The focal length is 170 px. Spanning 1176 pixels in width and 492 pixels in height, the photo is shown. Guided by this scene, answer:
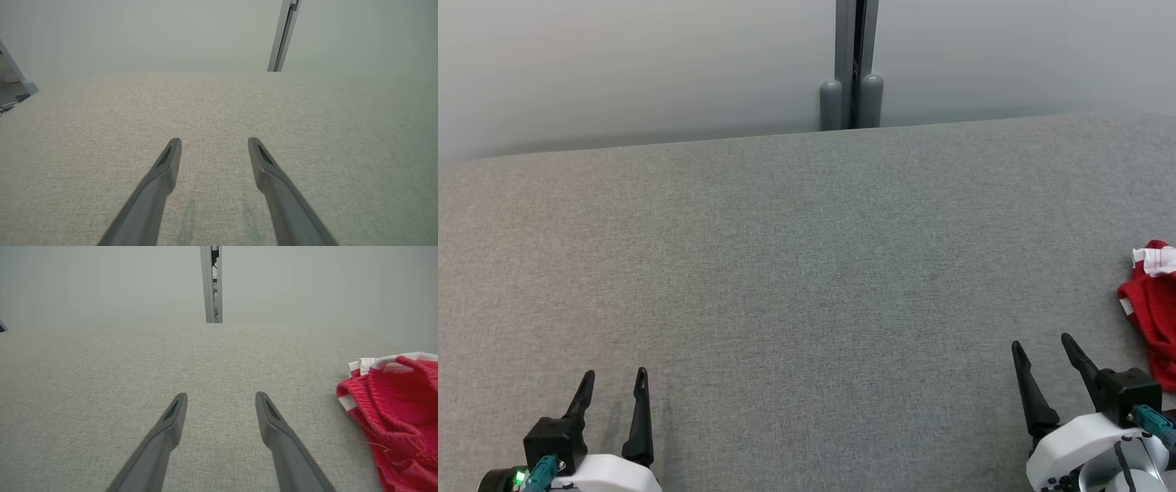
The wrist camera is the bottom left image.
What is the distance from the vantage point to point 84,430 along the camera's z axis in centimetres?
16.5

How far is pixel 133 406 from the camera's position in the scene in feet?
0.613

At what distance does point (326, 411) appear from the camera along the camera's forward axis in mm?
180

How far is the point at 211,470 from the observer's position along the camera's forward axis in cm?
14.0

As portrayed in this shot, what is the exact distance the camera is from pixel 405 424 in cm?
11.5

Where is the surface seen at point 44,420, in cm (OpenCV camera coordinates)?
(-18.8, 4.2, 17.5)

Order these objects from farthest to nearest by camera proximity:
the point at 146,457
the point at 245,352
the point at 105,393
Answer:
the point at 245,352 → the point at 105,393 → the point at 146,457

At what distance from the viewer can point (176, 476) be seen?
0.448 ft

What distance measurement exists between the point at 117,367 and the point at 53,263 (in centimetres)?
70.4

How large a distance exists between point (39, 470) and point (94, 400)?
7.8 cm

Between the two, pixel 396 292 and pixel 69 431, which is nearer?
pixel 69 431

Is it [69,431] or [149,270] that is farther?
[149,270]

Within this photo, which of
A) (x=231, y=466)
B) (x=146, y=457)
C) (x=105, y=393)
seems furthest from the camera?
(x=105, y=393)

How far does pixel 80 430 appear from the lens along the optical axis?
16.6 cm

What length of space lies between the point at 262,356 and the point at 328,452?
155mm

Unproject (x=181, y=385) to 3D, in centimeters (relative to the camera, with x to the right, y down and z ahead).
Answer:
(-4.7, 0.4, 21.0)

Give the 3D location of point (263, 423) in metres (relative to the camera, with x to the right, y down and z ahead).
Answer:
(0.023, 0.022, 0.088)

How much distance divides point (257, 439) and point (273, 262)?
23.80 inches

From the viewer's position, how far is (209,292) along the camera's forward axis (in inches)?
24.59

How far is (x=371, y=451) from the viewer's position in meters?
0.147

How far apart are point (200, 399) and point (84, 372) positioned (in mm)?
176

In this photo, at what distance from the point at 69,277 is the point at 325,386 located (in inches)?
35.22

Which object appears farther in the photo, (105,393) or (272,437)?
(105,393)
